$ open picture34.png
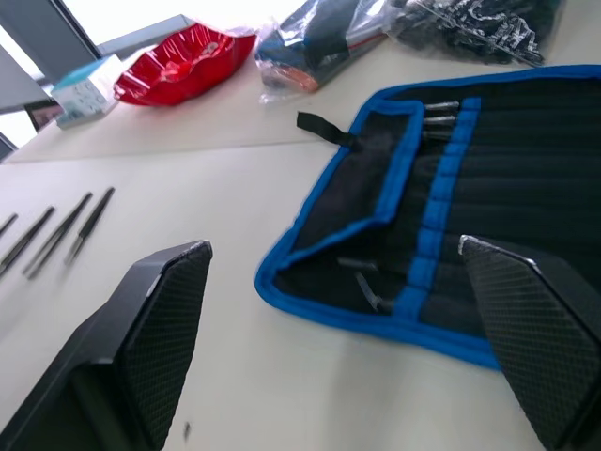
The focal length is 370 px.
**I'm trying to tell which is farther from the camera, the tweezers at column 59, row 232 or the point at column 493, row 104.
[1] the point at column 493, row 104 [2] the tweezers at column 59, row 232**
2

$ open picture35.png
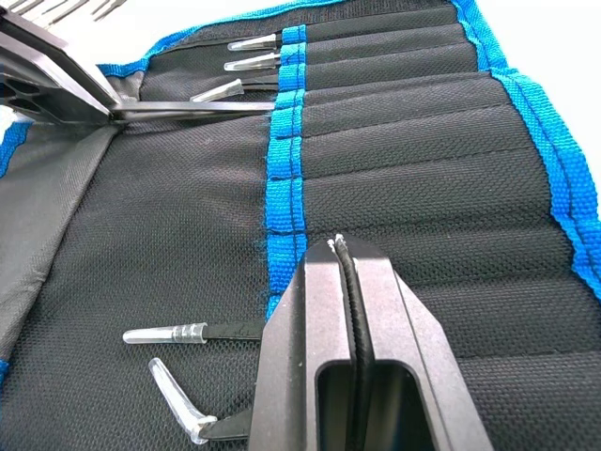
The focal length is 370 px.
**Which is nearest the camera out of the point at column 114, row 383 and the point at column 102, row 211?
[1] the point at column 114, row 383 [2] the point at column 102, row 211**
1

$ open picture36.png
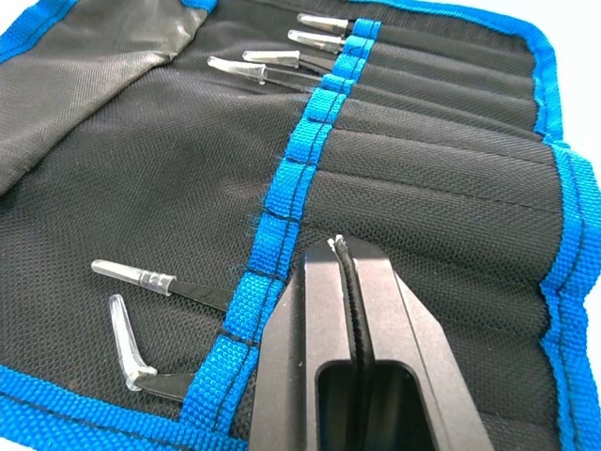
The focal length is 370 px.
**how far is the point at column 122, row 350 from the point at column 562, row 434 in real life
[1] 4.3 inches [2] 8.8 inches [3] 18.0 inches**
1

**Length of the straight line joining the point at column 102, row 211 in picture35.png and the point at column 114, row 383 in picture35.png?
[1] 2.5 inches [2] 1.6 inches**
1

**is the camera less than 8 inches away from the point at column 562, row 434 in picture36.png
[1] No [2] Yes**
2

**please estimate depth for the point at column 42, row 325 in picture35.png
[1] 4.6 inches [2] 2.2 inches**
1

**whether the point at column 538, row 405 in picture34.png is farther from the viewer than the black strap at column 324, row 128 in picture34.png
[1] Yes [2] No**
2

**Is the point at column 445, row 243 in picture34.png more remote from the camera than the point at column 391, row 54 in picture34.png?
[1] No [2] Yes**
1

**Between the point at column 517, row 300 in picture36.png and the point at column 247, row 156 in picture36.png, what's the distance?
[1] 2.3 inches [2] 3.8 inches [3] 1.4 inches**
2

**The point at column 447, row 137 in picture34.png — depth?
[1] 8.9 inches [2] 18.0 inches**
1

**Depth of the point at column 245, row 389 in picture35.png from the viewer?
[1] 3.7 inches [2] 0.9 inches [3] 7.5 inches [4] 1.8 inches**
1

